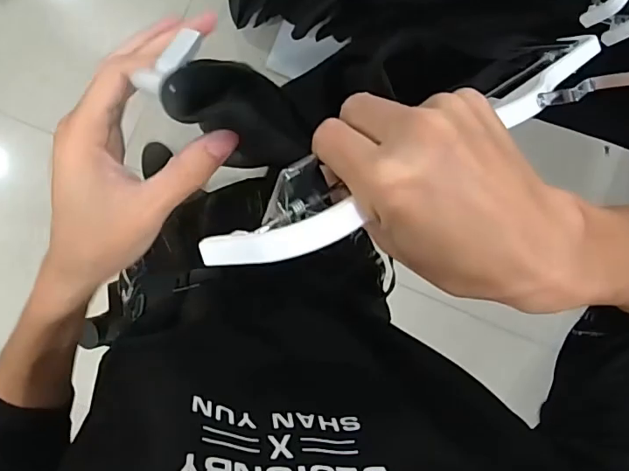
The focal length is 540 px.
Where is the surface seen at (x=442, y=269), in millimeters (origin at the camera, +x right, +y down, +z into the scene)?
(53, 15, 219)

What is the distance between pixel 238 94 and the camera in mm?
254

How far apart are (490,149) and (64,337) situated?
0.27 metres

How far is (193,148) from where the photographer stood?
25.7 centimetres

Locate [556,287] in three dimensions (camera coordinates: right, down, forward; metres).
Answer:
(0.110, 0.025, 0.225)

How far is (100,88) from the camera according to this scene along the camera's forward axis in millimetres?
249

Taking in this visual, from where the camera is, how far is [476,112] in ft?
0.70

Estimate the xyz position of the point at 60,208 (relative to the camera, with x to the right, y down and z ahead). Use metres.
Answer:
(-0.132, -0.013, 0.258)

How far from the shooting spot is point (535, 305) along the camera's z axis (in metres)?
0.23

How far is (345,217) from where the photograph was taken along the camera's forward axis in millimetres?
213

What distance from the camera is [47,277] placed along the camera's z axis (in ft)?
0.91

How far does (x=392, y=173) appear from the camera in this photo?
0.19m

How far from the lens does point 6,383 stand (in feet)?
1.07
